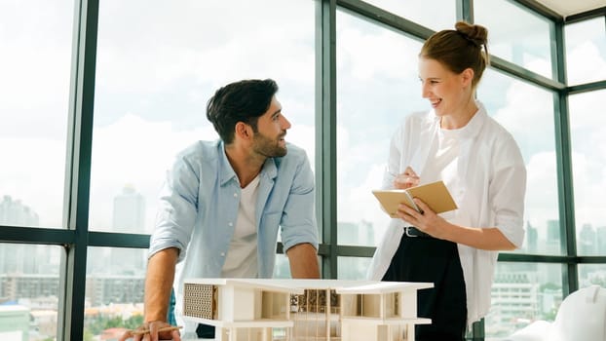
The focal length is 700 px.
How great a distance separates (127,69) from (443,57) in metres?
1.21

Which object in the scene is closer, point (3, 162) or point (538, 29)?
point (3, 162)

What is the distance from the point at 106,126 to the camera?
259cm

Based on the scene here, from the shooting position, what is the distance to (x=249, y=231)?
2.29 meters

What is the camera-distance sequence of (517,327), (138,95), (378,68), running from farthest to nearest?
1. (517,327)
2. (378,68)
3. (138,95)

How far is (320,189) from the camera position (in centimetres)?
338

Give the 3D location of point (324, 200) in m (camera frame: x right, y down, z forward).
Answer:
(0.11, 0.14, 3.38)

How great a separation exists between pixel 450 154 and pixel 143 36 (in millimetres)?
1295

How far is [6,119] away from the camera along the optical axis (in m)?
2.34

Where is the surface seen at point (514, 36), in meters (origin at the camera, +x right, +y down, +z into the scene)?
(1.50, -0.95, 4.97)

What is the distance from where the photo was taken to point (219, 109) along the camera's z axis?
229 cm

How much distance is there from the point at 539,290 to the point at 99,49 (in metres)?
3.58

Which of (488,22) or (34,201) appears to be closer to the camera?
(34,201)

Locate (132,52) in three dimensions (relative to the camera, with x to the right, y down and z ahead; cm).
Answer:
(-66, -46, 271)

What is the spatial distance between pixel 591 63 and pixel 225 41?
3.41m

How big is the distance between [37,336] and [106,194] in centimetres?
54

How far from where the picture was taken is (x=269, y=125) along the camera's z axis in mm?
2240

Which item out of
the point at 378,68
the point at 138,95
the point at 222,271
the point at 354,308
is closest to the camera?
the point at 354,308

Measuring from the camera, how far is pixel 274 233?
2.25 metres

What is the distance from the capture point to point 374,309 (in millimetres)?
1347

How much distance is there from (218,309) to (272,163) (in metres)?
1.07

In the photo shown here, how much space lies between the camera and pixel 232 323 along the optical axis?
1.20 meters

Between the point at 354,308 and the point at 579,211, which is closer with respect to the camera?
the point at 354,308
